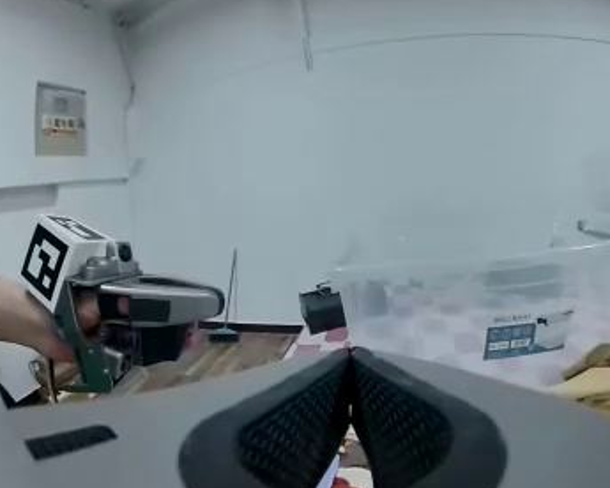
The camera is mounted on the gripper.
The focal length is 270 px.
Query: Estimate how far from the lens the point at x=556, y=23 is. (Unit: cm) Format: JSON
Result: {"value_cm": 101}
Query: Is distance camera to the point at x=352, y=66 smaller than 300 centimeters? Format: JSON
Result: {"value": true}
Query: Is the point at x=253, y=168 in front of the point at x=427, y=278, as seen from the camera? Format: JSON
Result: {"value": false}
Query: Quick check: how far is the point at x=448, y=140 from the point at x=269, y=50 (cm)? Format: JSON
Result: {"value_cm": 145}
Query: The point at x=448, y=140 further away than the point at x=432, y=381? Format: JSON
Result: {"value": true}
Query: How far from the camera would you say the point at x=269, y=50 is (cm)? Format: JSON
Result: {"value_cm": 171}
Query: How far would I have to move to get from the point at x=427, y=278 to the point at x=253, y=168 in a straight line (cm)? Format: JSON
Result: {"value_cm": 180}
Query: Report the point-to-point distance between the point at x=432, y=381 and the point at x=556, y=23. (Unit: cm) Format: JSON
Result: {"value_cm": 253}
